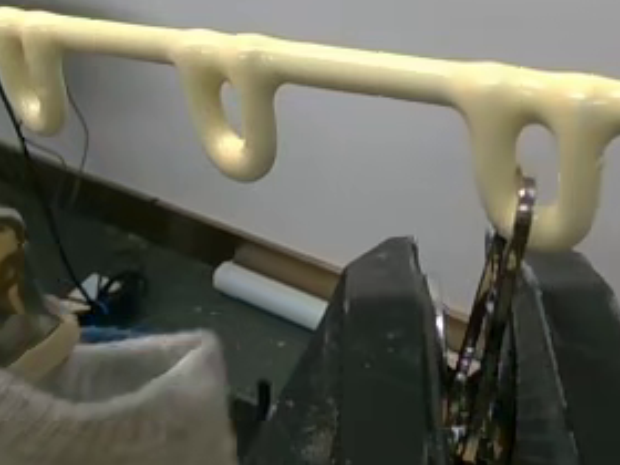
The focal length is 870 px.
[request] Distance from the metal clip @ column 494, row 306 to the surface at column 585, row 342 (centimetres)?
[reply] approx 1.1 centimetres
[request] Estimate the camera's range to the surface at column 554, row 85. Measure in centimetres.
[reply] 8.1 centimetres.
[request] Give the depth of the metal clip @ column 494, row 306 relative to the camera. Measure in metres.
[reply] Roughly 0.084 metres.
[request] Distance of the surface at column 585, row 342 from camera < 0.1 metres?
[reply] Yes.
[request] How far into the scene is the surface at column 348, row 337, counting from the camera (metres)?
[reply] It's about 0.075 metres away.
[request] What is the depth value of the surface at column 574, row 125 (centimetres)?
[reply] It's about 8.2 centimetres away.
